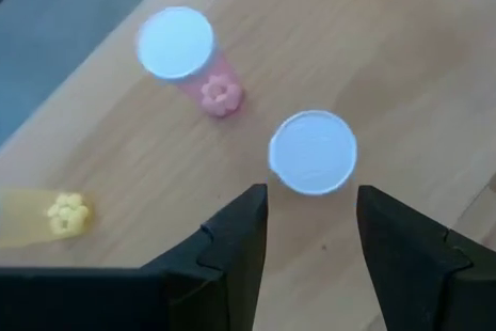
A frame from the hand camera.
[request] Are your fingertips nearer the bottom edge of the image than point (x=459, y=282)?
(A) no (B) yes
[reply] A
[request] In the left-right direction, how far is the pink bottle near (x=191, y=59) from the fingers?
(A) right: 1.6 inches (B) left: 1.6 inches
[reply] B
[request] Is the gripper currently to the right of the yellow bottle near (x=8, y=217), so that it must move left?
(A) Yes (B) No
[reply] A
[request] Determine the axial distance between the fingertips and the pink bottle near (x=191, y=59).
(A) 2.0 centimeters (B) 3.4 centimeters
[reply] A
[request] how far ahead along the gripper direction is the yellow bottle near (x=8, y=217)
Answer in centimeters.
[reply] 0.9 centimeters
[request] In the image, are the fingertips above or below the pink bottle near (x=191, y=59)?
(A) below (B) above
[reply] A
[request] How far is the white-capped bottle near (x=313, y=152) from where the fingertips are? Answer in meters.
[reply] 0.016 meters
